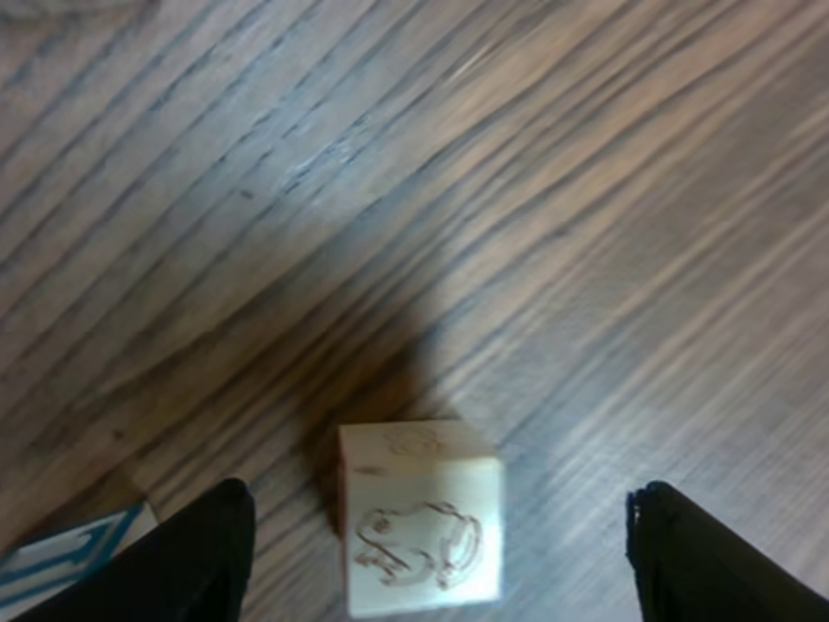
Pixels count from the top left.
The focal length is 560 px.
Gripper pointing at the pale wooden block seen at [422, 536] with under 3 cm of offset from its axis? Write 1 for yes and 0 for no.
1
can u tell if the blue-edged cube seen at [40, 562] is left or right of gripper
Left
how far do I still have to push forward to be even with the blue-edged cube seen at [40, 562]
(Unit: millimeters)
~6 mm
